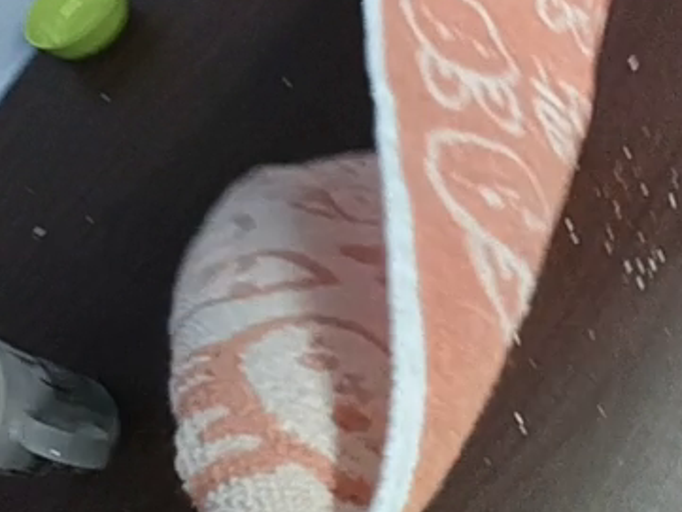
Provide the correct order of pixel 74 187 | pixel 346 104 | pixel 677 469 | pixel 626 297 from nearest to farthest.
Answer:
pixel 677 469
pixel 626 297
pixel 346 104
pixel 74 187

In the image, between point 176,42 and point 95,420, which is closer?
point 95,420

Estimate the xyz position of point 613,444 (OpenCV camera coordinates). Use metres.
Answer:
(0.166, 0.115, 0.353)

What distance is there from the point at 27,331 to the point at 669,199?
49.9 cm

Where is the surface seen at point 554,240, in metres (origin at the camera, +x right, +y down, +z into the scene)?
(0.141, -0.008, 0.404)

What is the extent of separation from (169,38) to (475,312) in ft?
1.717

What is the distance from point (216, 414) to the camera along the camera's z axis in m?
0.091

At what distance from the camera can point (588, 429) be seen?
36.0cm

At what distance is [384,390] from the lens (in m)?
0.094

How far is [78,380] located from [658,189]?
1.360ft

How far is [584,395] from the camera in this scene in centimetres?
36.8

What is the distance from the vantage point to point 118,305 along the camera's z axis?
468mm

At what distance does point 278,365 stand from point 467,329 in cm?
3.1

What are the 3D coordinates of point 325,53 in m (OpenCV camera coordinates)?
(-0.011, -0.163, 0.496)

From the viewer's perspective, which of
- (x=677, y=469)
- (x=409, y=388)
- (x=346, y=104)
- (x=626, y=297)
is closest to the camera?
(x=409, y=388)

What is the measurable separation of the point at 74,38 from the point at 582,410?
0.509m

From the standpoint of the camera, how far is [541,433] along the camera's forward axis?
367mm

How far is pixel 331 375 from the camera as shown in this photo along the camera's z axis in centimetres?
9.4

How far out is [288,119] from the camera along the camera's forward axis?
484 millimetres

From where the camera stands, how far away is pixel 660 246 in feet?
1.256

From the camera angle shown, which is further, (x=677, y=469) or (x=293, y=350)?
(x=677, y=469)

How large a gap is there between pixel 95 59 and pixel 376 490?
583mm

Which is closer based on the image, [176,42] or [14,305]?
[14,305]
